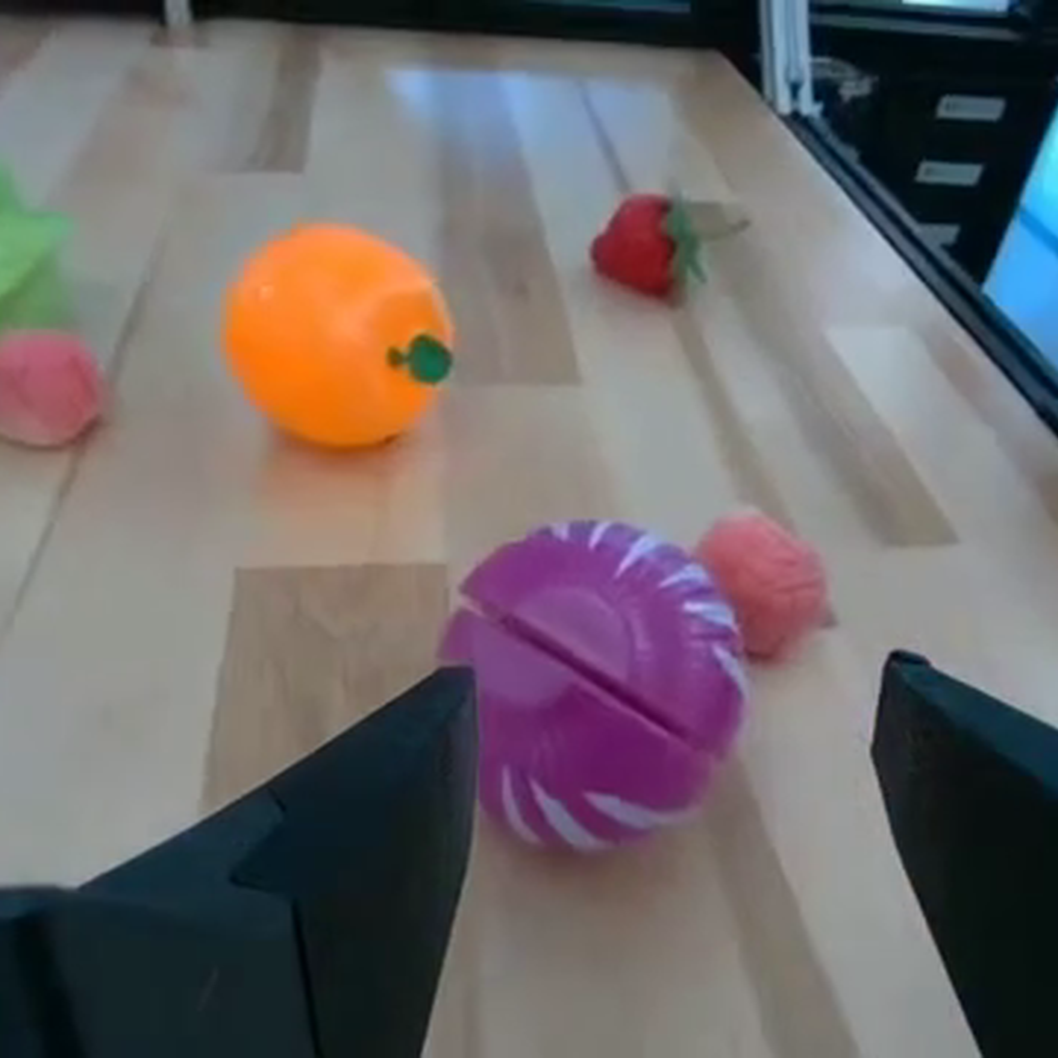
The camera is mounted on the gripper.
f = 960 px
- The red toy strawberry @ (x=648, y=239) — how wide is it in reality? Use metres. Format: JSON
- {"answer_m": 0.036}
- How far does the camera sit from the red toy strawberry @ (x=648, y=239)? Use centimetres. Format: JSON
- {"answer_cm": 31.5}
